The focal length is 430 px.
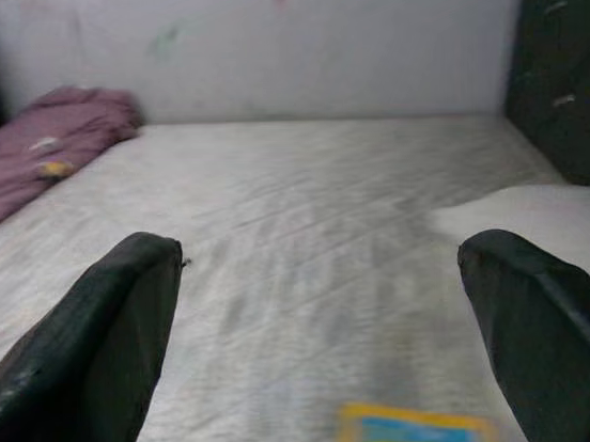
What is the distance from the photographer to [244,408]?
20.52 inches

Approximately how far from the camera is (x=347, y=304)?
2.182 feet

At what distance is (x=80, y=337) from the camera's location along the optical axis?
6.1 cm

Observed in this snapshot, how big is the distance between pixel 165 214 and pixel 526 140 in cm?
92.4

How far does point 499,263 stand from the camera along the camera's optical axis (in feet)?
0.281

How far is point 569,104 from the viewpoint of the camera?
902 mm

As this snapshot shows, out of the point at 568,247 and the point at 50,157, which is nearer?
the point at 568,247

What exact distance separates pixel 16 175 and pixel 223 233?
2.194ft

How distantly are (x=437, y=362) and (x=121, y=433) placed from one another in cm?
55.6

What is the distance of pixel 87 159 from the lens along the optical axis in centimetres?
127.3

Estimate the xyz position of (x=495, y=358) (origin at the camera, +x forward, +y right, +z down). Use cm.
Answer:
(9.0, 4.1, 2.8)

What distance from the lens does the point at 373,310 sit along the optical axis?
65.2 cm

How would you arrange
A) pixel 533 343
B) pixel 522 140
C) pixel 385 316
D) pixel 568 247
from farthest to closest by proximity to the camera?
pixel 522 140
pixel 385 316
pixel 568 247
pixel 533 343

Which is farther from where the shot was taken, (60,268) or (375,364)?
(60,268)

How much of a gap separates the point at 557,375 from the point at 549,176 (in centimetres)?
103.5

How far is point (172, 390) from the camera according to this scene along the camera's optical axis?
1.808ft

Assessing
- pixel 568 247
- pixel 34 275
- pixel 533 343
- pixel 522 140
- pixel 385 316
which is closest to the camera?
pixel 533 343

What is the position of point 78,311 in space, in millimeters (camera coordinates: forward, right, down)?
(65, -32, 13)

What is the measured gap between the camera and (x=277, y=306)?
26.40 inches

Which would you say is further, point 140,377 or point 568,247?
point 568,247

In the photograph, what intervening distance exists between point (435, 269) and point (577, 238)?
0.250m

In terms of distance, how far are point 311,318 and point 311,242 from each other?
0.201 m

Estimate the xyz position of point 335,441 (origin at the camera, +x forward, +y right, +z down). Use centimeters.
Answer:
(47.7, 4.4, 24.1)
